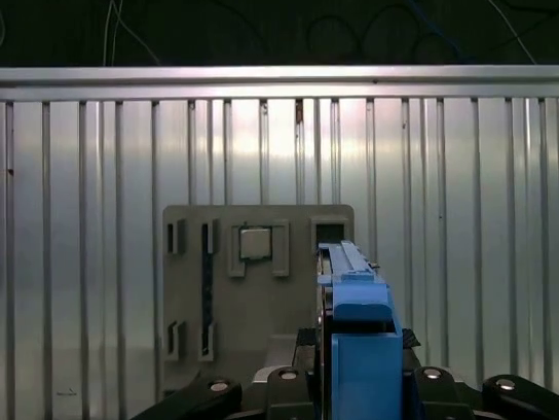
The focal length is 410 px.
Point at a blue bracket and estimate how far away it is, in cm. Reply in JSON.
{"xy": [366, 359], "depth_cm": 11.8}
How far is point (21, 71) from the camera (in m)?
0.443
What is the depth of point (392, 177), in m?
0.461
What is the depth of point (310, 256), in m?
0.447
